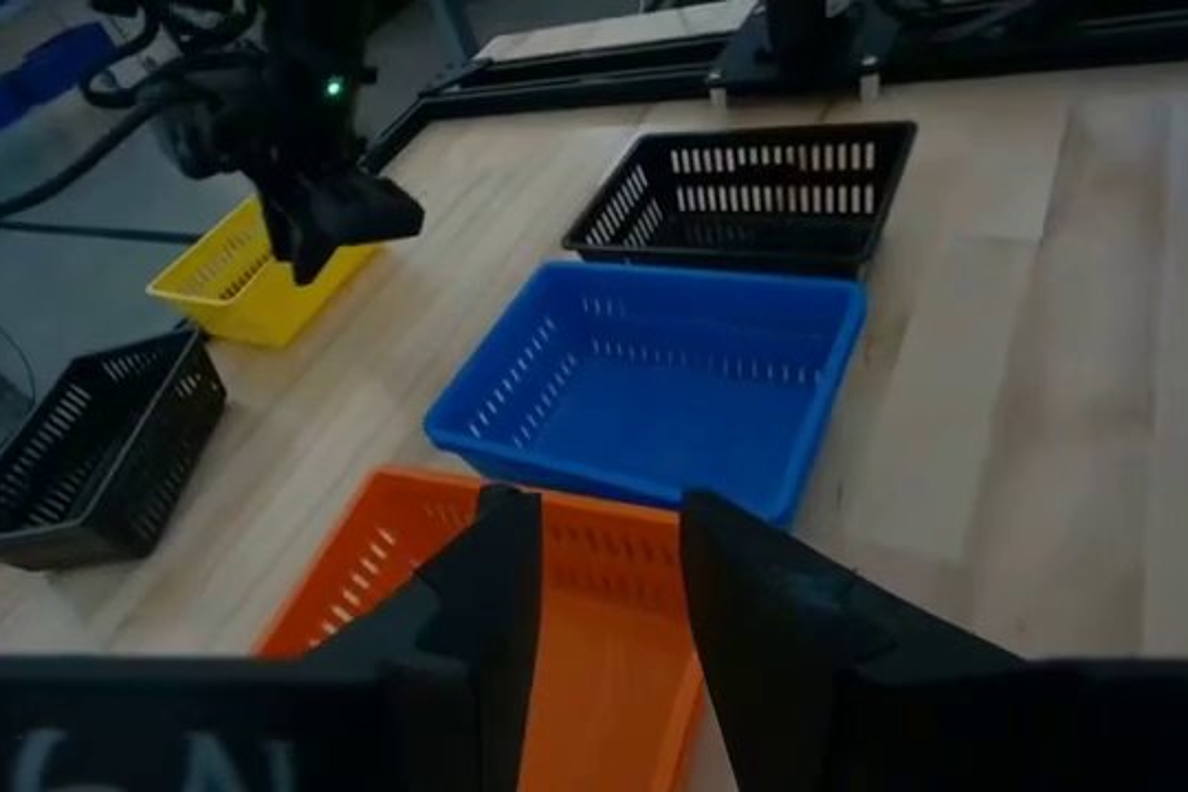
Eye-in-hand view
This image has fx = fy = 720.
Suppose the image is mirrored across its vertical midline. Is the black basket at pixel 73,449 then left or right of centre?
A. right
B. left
A
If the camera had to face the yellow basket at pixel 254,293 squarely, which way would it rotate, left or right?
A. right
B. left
B
